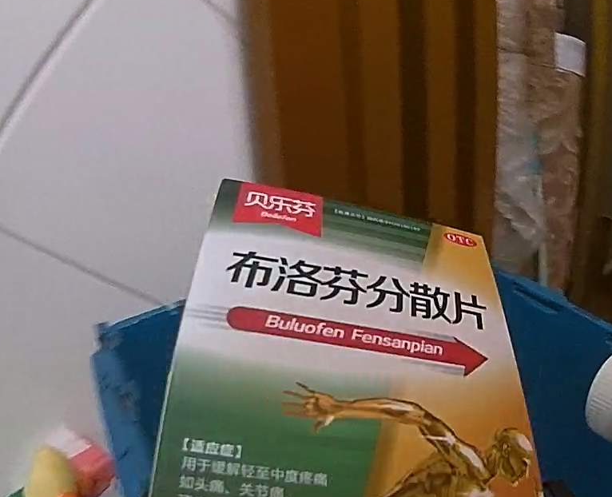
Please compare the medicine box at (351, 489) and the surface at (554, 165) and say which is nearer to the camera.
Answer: the medicine box at (351, 489)
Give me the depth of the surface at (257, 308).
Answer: 11.2 cm
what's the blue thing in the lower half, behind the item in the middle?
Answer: It looks like a blue plastic bin or crate.
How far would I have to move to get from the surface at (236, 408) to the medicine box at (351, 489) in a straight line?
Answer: 2.8 cm
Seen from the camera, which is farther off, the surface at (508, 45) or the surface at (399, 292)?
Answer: the surface at (508, 45)
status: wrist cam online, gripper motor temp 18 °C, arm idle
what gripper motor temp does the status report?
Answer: 18 °C
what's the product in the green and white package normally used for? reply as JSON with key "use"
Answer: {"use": "relieving mild to moderate pain, such as headaches and joint pain"}
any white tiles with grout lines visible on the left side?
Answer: Yes, there are.
